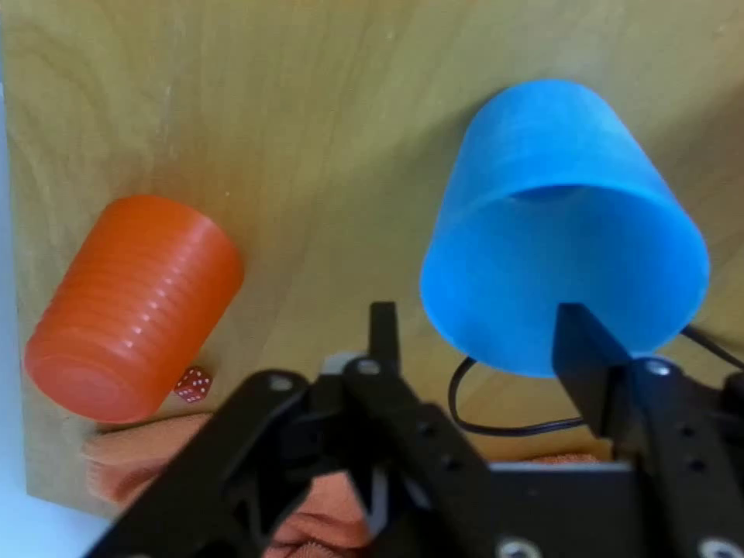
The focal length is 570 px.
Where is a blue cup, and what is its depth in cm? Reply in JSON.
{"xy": [564, 225], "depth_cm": 22.4}
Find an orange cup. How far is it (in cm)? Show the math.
Position in the image: (151, 284)
Edge pixels: (72, 411), (195, 210)
Span in the image = √((195 - 72)² + (411 - 210)²) = 236 px
Actual span ≈ 10.3 cm
Distance from the camera = focal length × actual span / span in the image = 570 × 10.3 / 236 = 24.9 cm
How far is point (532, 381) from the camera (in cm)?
32.1
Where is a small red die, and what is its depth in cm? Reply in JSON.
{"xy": [192, 388], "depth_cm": 36.1}
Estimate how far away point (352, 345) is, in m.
0.32
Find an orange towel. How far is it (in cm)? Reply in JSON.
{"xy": [323, 532], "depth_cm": 42.2}
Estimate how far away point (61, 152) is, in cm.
26.0
